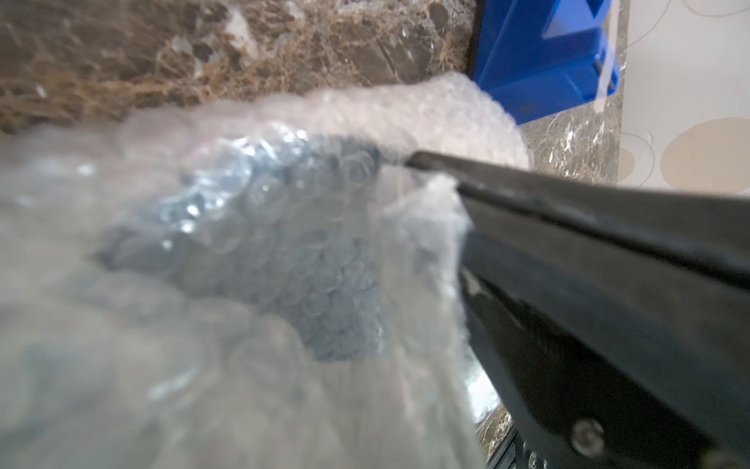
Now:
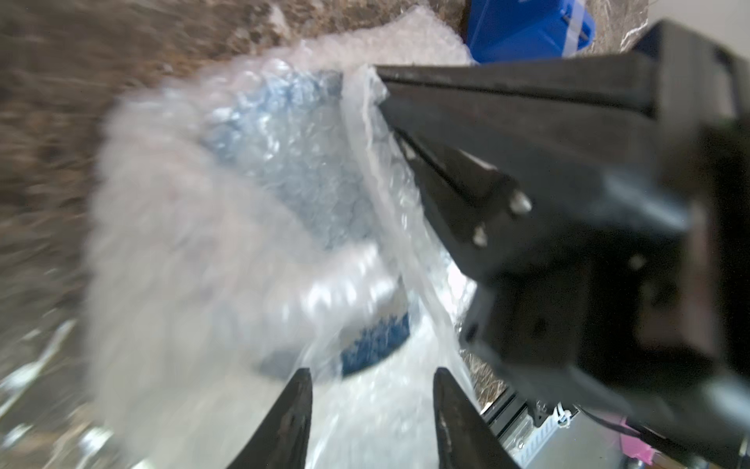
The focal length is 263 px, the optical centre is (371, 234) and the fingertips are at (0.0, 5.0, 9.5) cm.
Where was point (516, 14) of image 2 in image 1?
[537, 51]
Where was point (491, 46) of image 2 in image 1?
[504, 84]
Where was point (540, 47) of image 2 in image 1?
[562, 92]
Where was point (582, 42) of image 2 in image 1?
[607, 91]
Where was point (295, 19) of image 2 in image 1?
[264, 31]
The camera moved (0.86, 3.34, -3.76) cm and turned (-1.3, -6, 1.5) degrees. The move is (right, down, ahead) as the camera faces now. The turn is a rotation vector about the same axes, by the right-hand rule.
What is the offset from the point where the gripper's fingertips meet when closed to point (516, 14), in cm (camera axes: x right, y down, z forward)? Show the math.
Match in image 1: (537, 51)
Lens distortion: small
Without the rotation = (537, 51) rotated by (1.3, 6, -1.5) degrees = (576, 22)
Parallax in x = 576 − 516 = 60 px
Pixels from centre = 576 − 371 = 205 px
Depth = (focal length × move right − pixels from centre × move ahead) ÷ parallax = (263 × 0.86 − 205 × (-3.76)) ÷ 60 = (226.18 − (-770.8)) ÷ 60 = 996.98 ÷ 60 = 16.6 cm
Right of the camera ≈ 9.2 cm
Down from the camera ≈ -13.1 cm
Offset = (right, down, depth) − fingertips = (9.2, -13.1, 16.6) − (0.0, 5.0, 9.5) = (9.2, -18.1, 7.1) cm
If I closed now, would that point be between the fingertips? no
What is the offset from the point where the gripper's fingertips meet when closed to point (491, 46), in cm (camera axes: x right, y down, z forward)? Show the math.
Match in image 1: (504, 84)
Lens distortion: small
Without the rotation = (504, 84) rotated by (1.3, 6, -1.5) degrees = (538, 62)
Parallax in x = 538 − 491 = 47 px
Pixels from centre = 538 − 371 = 167 px
Depth = (focal length × move right − pixels from centre × move ahead) ÷ parallax = (263 × 0.86 − 167 × (-3.76)) ÷ 47 = (226.18 − (-627.92)) ÷ 47 = 854.1 ÷ 47 = 18.2 cm
Right of the camera ≈ 8.3 cm
Down from the camera ≈ -12.2 cm
Offset = (right, down, depth) − fingertips = (8.3, -12.2, 18.2) − (0.0, 5.0, 9.5) = (8.3, -17.2, 8.7) cm
If I closed now, would that point be between the fingertips? no
